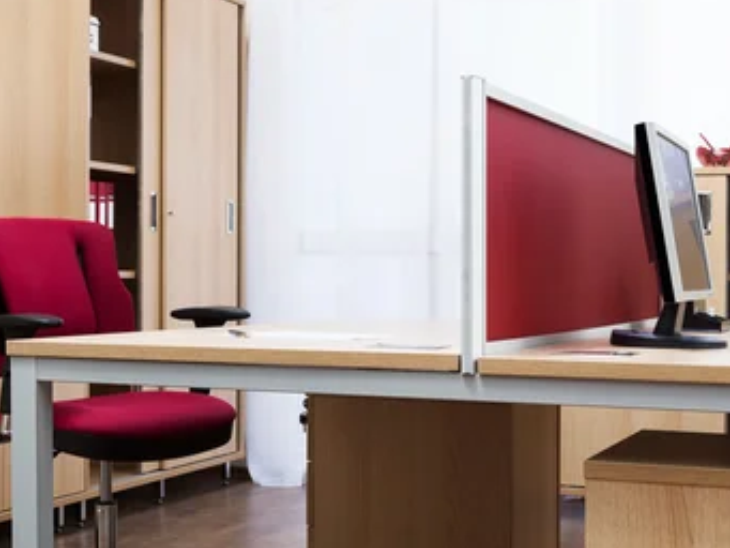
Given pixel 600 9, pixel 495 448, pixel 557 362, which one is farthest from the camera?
pixel 600 9

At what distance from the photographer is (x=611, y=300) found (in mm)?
2718

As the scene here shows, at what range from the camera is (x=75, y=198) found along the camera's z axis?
14.8 feet

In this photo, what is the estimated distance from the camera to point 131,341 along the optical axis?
7.19 ft

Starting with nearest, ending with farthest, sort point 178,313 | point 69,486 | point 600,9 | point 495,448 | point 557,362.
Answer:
point 557,362
point 495,448
point 178,313
point 69,486
point 600,9

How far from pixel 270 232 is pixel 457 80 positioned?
0.96m

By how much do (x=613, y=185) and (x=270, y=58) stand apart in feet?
9.97

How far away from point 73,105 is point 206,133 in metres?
0.78

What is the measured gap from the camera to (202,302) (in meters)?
5.15

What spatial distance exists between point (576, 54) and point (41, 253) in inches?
96.9

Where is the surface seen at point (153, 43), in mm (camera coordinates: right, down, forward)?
(-741, -803, 4827)

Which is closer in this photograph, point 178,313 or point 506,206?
point 506,206

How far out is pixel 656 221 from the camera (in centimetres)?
224

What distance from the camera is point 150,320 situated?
4.80 meters

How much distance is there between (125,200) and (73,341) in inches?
113

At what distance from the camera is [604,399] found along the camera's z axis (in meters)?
1.83

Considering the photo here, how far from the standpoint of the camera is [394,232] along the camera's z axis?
17.8ft

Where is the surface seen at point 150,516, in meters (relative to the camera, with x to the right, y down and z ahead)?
(-0.74, 0.84, 4.71)

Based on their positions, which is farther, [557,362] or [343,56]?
[343,56]

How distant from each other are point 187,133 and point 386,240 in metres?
0.92

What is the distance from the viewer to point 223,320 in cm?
366

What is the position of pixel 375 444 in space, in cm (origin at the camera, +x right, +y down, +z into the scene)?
(2, 38, 310)
